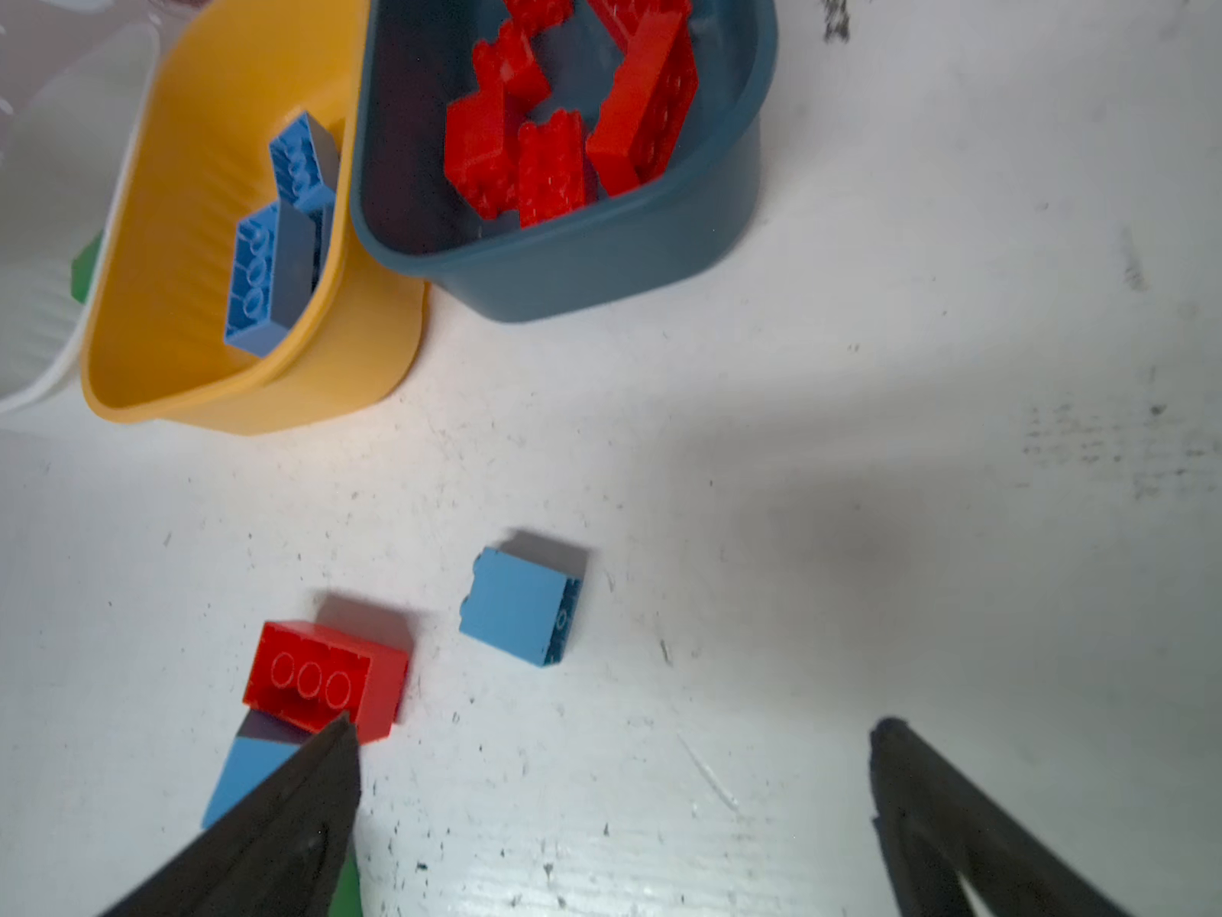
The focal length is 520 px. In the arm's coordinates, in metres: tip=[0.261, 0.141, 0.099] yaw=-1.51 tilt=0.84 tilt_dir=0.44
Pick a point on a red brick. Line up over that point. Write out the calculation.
Red brick: pixel (325, 678)
Where the gripper would land: (713, 685)
Offset right in the picture ≈ -0.151 m
Offset up in the picture ≈ -0.001 m
Picture right, in the arm's axes = (cos(yaw), sin(yaw)) = (cos(-1.51), sin(-1.51)) = (0.061, -0.998)
Picture up, in the arm's axes = (-sin(yaw), cos(yaw)) = (0.998, 0.061)
Move = offset right * picture right + offset up * picture up = -0.151 * (0.061, -0.998) + (-0.001) * (0.998, 0.061) = (-0.010, 0.151) m
New position = tip + move = (0.261, 0.141) + (-0.010, 0.151) = (0.251, 0.292) m
Distance to move = sqrt((-0.010)^2 + 0.151^2) = 0.151 m
Lined up already (within 0.02 m)? 0.151 >= 0.02, so no
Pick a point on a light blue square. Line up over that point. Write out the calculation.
Light blue square: pixel (520, 607)
Where the gripper would land: (713, 685)
Offset right in the picture ≈ -0.067 m
Offset up in the picture ≈ 0.024 m
Picture right, in the arm's axes = (cos(yaw), sin(yaw)) = (cos(-1.51), sin(-1.51)) = (0.061, -0.998)
Picture up, in the arm's axes = (-sin(yaw), cos(yaw)) = (0.998, 0.061)
Move = offset right * picture right + offset up * picture up = -0.067 * (0.061, -0.998) + 0.024 * (0.998, 0.061) = (0.020, 0.068) m
New position = tip + move = (0.261, 0.141) + (0.020, 0.068) = (0.281, 0.209) m
Distance to move = sqrt(0.020^2 + 0.068^2) = 0.071 m
Lined up already (within 0.02 m)? 0.071 >= 0.02, so no
